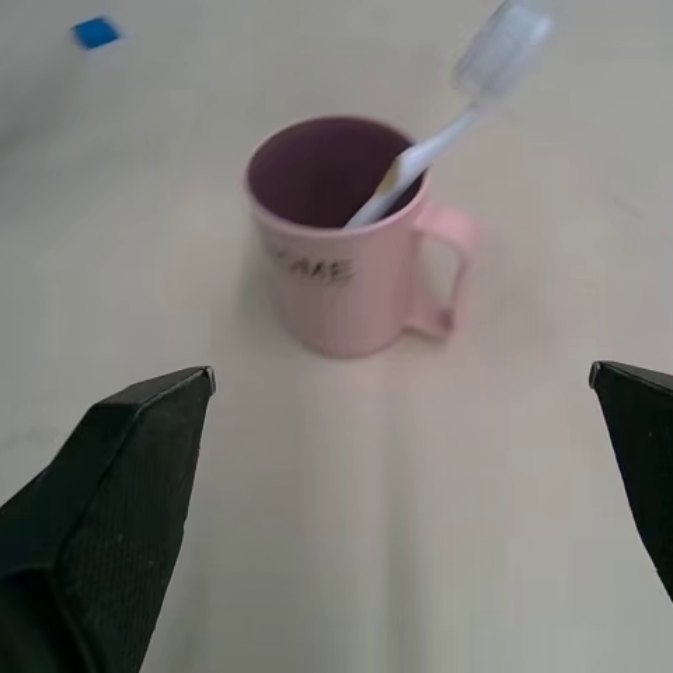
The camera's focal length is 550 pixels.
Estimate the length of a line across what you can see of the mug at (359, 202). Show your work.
Actual span ≈ 11.2 cm
Edges: (339, 117), (393, 340)
Span in the image = √((393 − 339)² + (340 − 117)²) = 229 px
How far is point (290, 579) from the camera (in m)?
0.236
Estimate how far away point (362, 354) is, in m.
0.291
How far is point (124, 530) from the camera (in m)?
0.066
